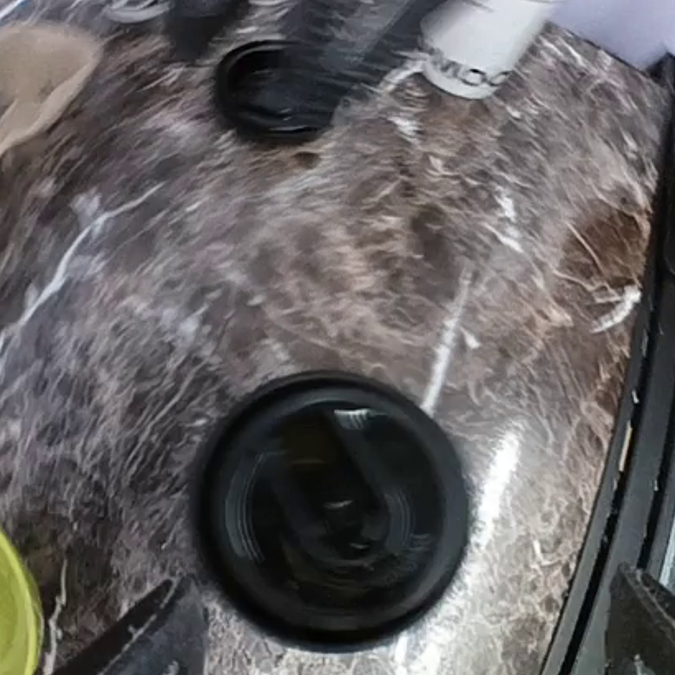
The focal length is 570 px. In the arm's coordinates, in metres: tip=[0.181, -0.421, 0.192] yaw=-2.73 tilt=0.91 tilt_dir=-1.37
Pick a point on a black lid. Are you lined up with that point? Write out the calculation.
Black lid: at (335, 502)
Where the gripper would land if lowered straight down: (354, 598)
Gap right in the picture ≈ -0.005 m
Gap up in the picture ≈ 0.027 m
Picture right, in the arm's axes = (cos(yaw), sin(yaw)) = (cos(-2.73), sin(-2.73)) = (-0.916, -0.400)
Picture up, in the arm's axes = (-sin(yaw), cos(yaw)) = (0.400, -0.916)
Move = gap right × picture right + gap up × picture up = -0.005 × (-0.916, -0.400) + 0.027 × (0.400, -0.916) = (0.015, -0.023) m
New position = tip + move = (0.181, -0.421) + (0.015, -0.023) = (0.196, -0.444) m
Distance to move = √(0.015² + (-0.023)²) = 0.027 m
Lined up (within 0.02 m)? 0.027 ≥ 0.02, so no
